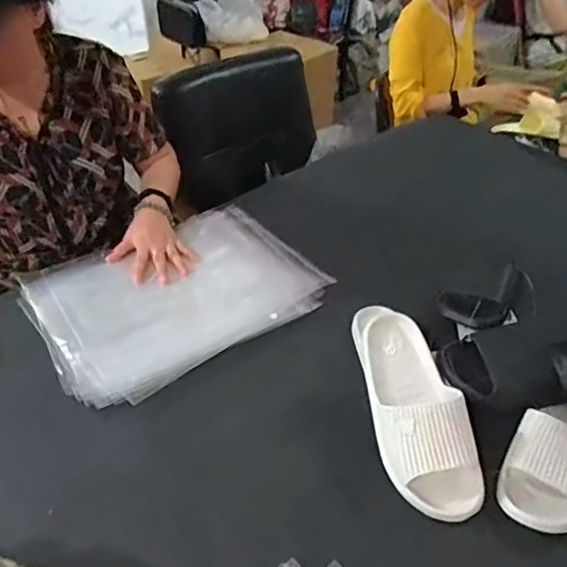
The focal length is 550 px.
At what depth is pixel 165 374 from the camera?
0.776 metres

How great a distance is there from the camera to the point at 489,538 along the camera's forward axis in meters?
0.872

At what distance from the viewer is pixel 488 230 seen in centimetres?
142.3

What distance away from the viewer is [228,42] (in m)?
2.683

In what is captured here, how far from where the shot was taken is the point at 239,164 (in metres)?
1.527

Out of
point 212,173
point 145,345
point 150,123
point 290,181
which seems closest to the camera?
point 145,345

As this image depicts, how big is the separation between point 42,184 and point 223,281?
1.315 feet

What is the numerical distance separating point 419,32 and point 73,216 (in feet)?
4.053

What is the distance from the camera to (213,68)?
4.794 feet

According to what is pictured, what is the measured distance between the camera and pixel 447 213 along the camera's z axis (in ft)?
4.974

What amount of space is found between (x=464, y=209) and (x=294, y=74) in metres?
0.605

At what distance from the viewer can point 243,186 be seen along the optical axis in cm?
154.4

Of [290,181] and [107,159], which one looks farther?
[290,181]

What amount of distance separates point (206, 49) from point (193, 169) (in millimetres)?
1524

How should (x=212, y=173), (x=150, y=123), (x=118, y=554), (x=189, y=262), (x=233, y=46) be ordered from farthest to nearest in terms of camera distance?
(x=233, y=46) > (x=212, y=173) > (x=150, y=123) > (x=189, y=262) > (x=118, y=554)

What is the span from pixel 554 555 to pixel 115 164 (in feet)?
3.381

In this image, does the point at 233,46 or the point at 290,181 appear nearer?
the point at 290,181

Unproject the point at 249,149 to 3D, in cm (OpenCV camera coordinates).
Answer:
(-9.5, -37.4, 153.9)

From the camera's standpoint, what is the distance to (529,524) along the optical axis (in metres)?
0.636

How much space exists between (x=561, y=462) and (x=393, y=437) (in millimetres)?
203

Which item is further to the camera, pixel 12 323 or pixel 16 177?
pixel 16 177

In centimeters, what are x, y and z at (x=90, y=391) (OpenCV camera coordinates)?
(-26.3, 14.7, 74.9)

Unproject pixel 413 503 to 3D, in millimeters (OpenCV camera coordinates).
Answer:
(156, 264, 655)
